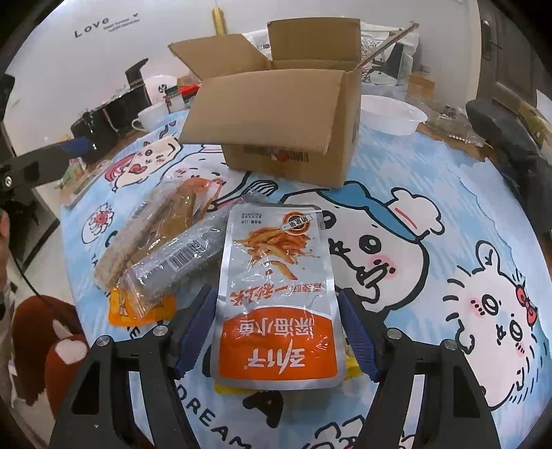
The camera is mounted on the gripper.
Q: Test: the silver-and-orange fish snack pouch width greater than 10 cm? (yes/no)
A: No.
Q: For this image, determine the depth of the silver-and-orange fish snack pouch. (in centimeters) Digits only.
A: 11.0
